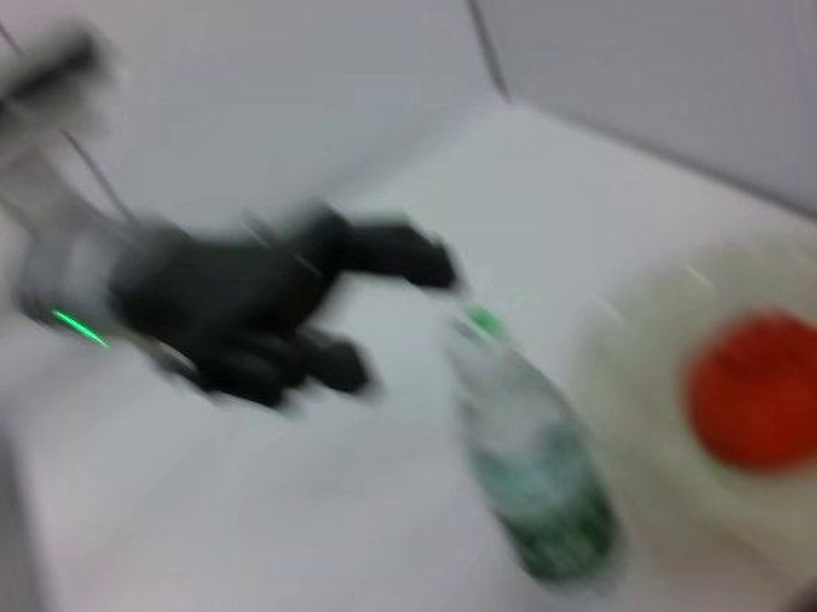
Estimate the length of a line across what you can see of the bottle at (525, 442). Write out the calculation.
Actual span ~ 5.6 cm
Edge pixels: (471, 464), (579, 422)
Apparent span = sqrt((579 - 471)**2 + (464 - 422)**2) = 116 px
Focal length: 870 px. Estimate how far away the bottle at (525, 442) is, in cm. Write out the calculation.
Distance from the camera = focal length * actual span / apparent span = 870 * 5.6 / 116 = 42.0 cm
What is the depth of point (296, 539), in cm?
60.2
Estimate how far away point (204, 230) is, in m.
0.888
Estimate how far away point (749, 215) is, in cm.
66.9
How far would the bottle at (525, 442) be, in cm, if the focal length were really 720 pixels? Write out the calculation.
Distance from the camera = focal length * actual span / apparent span = 720 * 5.6 / 116 = 34.8 cm
